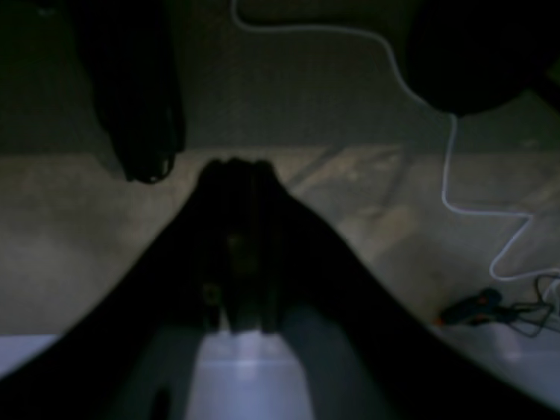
the point at (x=309, y=53) z distance from camera (millimetres) ... 302
Euclidean distance the point at (x=304, y=64) to the point at (x=250, y=7) (millimetres) ... 56
estimated depth of the point at (x=283, y=90) (millimetres) ... 318
depth reading for the point at (x=249, y=86) (millimetres) ... 312
the point at (x=250, y=7) depth from viewpoint (millimetres) ... 276
